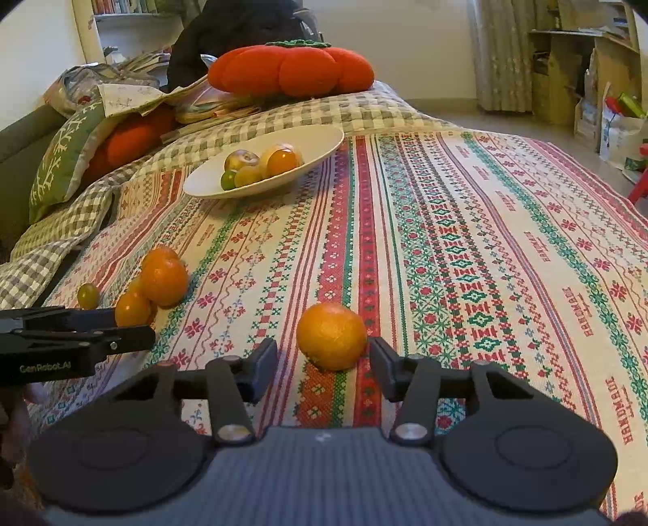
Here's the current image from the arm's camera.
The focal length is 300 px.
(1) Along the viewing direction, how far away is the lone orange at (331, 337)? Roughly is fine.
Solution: 133 mm
